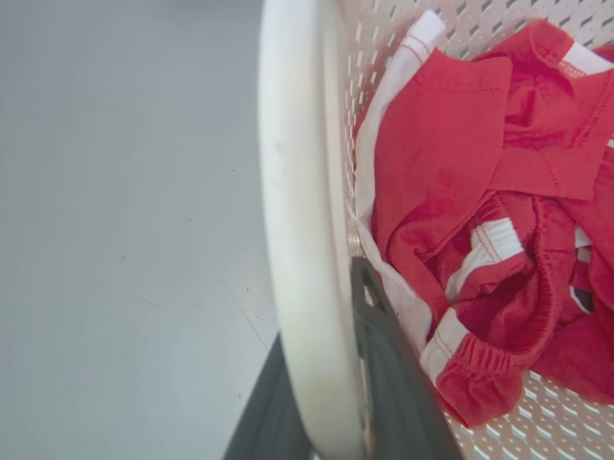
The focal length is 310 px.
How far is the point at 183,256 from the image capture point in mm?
227

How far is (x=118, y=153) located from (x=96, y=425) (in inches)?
7.68

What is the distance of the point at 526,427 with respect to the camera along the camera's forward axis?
0.458 feet

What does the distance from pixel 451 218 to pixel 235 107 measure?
0.162m

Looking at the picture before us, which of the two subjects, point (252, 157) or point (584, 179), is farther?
point (252, 157)

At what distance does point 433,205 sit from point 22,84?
11.48 inches

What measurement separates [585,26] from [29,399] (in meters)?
0.437

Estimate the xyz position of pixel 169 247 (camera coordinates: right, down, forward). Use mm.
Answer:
(-94, 12, 228)

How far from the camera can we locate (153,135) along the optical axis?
0.230m

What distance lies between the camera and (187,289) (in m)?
0.226

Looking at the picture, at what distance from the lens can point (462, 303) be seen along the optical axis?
0.165 m

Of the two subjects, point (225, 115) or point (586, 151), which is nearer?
point (586, 151)

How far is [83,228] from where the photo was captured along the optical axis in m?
0.233

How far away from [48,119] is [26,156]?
0.030m

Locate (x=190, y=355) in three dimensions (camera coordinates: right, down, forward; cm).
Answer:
(-8.1, 8.8, 22.5)

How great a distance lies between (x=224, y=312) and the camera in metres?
0.223

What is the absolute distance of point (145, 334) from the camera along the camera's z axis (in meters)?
0.228

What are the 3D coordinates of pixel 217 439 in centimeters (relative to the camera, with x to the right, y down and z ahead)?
(-6.4, 15.0, 22.3)

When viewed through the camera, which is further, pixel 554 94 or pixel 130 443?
pixel 130 443

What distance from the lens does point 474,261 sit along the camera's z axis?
15.8 cm

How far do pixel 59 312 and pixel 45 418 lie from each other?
0.081 m
